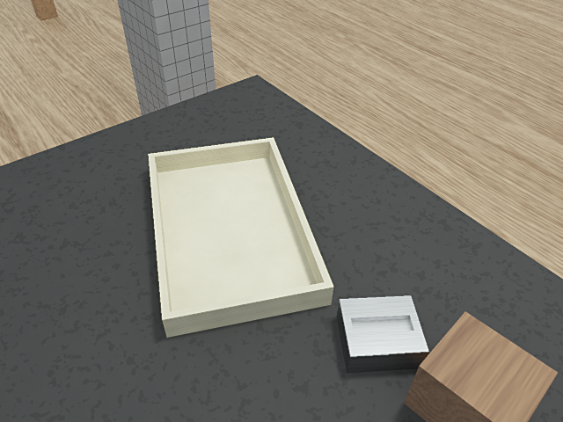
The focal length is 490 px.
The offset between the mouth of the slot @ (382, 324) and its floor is 0.6 cm.
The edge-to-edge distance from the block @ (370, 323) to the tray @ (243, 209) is 1.4 cm.
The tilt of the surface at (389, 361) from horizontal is 90°.
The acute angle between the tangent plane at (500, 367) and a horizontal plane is 0°.
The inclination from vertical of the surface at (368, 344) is 90°.
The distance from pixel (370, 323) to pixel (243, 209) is 20.3 cm.
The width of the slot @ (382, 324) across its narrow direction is 1.6 cm.
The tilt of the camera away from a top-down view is 46°.
